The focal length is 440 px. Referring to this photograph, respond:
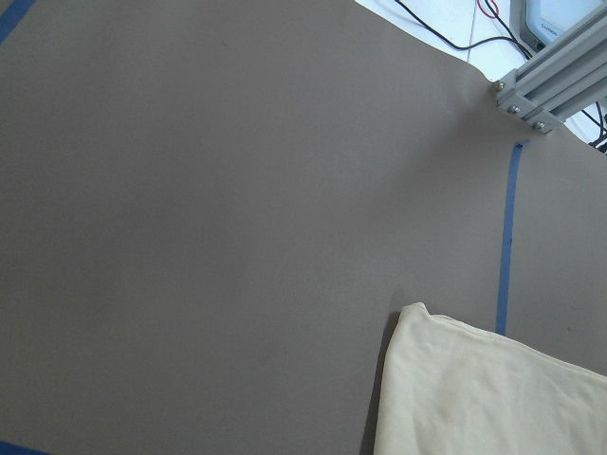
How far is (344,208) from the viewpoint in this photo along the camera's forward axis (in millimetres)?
324

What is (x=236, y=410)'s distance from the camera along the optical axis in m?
0.251

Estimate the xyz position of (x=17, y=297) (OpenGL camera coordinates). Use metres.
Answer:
(-0.148, -0.035, -0.228)

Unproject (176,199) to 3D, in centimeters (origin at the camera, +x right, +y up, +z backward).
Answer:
(-8.0, 1.9, -27.7)

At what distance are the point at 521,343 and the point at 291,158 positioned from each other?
0.744 ft

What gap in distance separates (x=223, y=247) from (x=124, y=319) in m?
0.071

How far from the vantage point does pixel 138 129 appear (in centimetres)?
28.2

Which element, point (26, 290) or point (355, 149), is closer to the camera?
point (26, 290)

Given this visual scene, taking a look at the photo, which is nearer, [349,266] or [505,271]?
[349,266]

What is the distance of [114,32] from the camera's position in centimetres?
29.7

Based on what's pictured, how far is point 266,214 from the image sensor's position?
29.8 cm

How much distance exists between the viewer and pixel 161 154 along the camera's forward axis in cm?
28.3

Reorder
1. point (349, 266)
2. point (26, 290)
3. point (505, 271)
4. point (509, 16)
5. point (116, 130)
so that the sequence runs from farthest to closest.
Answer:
point (509, 16)
point (505, 271)
point (349, 266)
point (116, 130)
point (26, 290)

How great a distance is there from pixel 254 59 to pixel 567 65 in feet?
0.860

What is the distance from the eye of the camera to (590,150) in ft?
1.531

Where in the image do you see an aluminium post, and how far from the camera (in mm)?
(550, 85), 389 mm

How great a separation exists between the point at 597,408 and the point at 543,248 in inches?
5.34

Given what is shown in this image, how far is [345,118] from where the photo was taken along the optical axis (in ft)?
1.152
